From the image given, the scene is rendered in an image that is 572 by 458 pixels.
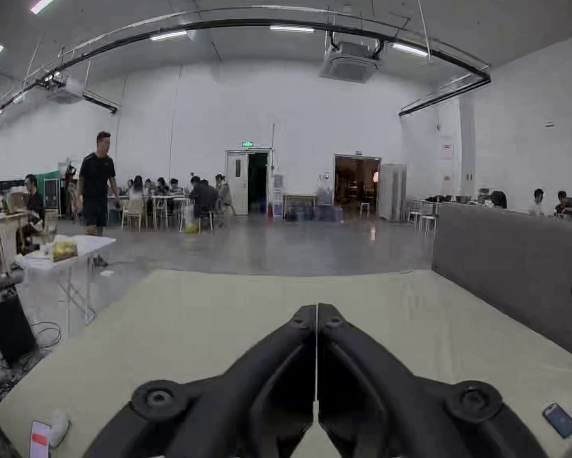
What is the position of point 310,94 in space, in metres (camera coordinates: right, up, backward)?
(0.689, 4.326, -6.379)

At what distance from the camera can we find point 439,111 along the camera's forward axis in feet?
20.732

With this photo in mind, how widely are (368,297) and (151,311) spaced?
1096 mm

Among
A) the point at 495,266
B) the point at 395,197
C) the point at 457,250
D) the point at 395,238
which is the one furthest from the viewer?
the point at 395,197

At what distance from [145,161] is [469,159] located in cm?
1097.2

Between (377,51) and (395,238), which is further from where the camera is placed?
(395,238)

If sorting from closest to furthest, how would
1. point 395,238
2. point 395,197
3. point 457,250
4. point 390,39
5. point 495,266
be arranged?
point 495,266, point 457,250, point 390,39, point 395,238, point 395,197

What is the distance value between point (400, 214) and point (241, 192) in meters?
5.009

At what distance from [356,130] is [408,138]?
6.663ft

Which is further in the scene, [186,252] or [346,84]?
[346,84]

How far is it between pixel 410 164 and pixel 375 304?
7430 mm

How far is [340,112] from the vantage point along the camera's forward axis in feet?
21.394

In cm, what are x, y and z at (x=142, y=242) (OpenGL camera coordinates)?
(-267.1, -29.8, -370.7)

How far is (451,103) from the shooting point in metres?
5.645

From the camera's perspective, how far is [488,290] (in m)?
0.853

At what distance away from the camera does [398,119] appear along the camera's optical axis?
21.536ft

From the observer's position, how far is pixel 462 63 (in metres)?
2.656

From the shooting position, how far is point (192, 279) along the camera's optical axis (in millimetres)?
1335

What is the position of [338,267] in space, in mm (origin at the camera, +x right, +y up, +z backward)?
(702, -533, -2981)

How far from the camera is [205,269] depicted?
2786mm

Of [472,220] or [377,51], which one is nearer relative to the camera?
[472,220]

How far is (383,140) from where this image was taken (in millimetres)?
6709

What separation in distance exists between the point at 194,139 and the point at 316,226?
475.7 centimetres
